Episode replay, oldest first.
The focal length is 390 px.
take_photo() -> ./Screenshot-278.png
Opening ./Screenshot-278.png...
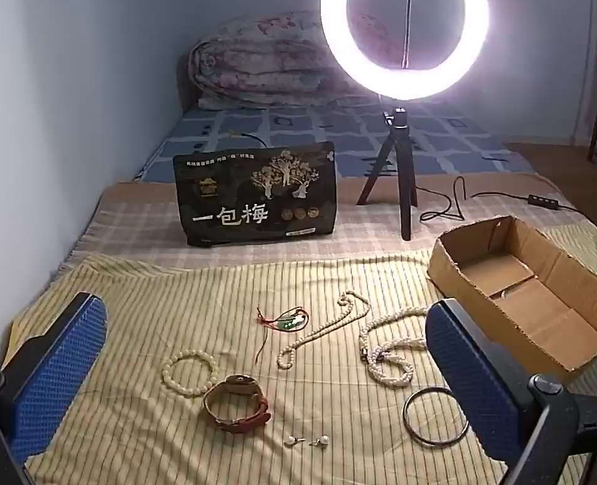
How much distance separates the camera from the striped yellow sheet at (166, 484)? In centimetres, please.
28.1
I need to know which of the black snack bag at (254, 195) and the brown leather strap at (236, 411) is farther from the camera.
black snack bag
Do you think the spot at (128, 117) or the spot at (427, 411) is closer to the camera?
spot at (427, 411)
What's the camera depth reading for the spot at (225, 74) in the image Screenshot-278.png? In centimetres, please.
118.5
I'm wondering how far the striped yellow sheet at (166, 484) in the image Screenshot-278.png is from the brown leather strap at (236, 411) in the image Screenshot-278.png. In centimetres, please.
10.3
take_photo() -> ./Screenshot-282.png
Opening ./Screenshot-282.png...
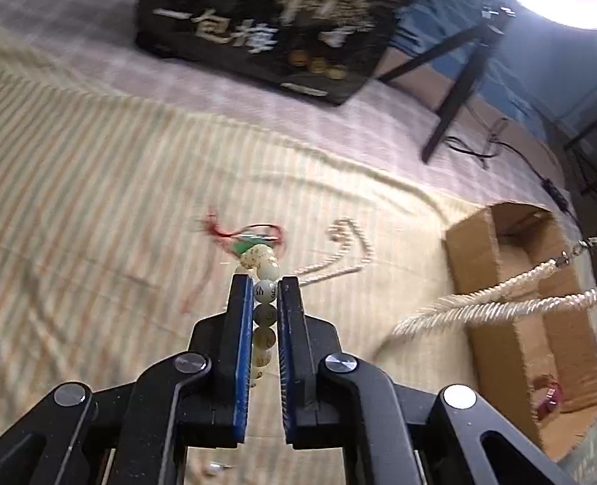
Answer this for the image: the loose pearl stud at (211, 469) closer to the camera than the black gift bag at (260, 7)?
yep
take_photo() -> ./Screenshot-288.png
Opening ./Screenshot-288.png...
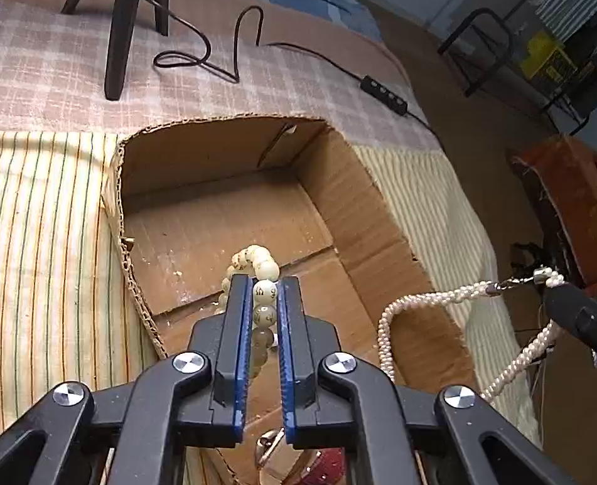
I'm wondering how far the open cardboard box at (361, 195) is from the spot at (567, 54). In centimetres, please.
228.8
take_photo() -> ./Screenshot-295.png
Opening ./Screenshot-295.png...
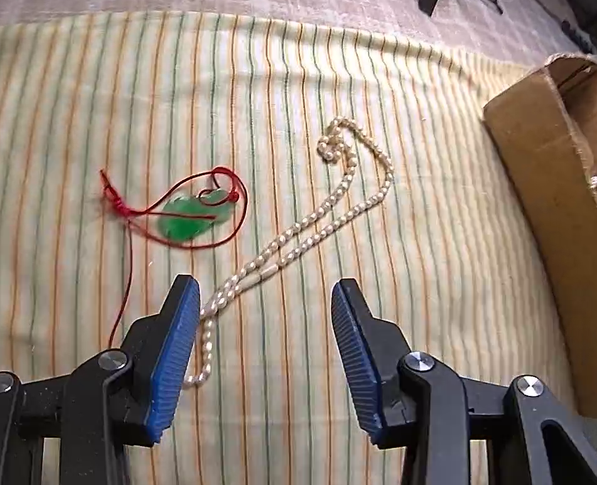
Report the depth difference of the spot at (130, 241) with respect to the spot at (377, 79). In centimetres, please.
-6.7
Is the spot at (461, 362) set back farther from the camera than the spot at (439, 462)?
yep
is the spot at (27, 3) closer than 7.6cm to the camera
nope
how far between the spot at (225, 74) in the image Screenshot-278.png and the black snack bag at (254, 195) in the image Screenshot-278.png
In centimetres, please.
80.8
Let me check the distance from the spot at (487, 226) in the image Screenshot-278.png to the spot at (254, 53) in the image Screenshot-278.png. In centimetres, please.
97.3
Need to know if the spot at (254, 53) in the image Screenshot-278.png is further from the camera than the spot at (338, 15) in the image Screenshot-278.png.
yep
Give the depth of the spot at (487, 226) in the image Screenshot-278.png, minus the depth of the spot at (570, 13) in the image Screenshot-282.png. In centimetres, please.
24.3
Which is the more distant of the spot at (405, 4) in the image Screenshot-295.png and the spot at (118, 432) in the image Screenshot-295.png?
spot at (405, 4) in the image Screenshot-295.png
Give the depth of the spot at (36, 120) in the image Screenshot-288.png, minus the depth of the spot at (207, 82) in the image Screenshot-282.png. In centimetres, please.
-10.5
